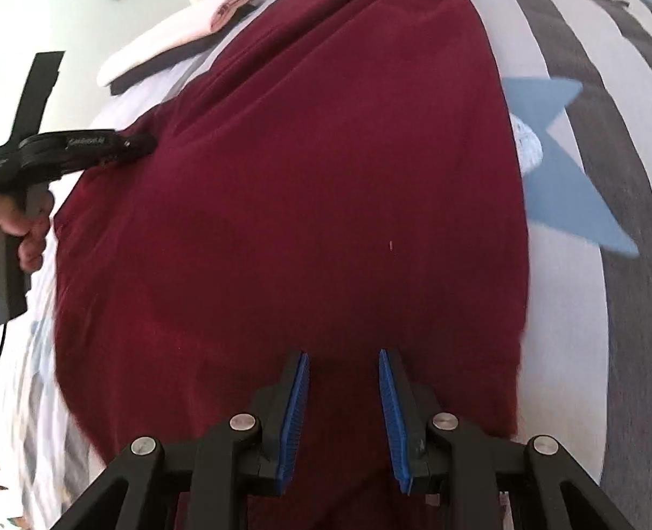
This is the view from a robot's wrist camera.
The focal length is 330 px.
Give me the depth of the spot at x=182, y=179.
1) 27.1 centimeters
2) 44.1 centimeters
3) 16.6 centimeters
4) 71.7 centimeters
3
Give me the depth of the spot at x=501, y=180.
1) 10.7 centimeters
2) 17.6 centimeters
1
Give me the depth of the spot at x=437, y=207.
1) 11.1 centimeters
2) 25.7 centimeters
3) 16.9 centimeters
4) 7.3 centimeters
1
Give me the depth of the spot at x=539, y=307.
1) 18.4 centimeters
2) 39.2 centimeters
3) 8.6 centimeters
3
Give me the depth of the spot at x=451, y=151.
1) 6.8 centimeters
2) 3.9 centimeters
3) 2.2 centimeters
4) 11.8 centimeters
4
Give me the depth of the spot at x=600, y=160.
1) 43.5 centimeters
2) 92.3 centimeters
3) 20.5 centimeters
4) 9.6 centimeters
4
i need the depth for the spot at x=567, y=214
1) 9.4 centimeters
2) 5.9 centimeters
1
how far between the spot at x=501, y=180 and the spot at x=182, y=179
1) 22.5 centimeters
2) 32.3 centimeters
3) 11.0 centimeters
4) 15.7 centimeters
4
